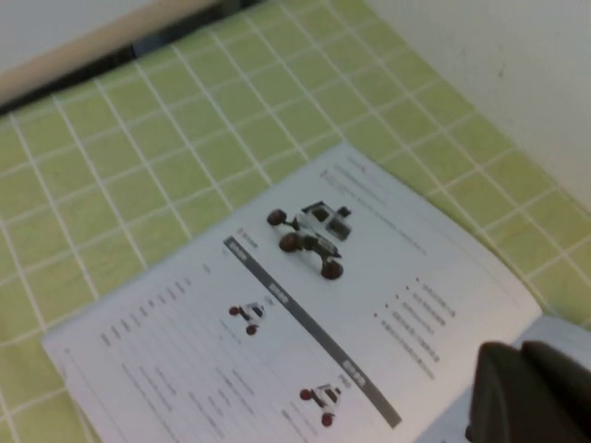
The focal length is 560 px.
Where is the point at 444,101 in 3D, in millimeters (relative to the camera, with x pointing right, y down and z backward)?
(125, -110, -468)

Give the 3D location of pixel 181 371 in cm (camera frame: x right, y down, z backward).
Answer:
(-7.4, 9.0, -36.8)

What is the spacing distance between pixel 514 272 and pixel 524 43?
16.2 centimetres

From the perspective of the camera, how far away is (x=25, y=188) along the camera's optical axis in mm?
443

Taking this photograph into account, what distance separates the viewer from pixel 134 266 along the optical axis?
40.7 cm

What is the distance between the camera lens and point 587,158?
0.41 meters

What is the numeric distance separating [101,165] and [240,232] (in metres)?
0.13

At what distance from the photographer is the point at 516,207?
1.376ft

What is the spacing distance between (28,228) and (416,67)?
1.124ft

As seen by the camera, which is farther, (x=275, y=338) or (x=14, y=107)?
(x=14, y=107)

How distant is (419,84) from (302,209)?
6.20 inches

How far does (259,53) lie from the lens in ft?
1.65

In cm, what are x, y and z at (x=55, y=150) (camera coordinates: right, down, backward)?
(-19.3, -6.8, -45.9)

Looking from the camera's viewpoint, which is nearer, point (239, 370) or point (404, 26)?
point (239, 370)

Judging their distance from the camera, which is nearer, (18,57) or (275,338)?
(275,338)

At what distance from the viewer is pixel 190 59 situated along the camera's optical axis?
0.50 metres

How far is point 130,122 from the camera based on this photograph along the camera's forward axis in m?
0.47

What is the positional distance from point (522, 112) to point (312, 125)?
16.4 centimetres

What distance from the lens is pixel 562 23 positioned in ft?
1.18

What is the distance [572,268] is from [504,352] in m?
0.33

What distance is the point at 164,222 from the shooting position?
1.389 feet
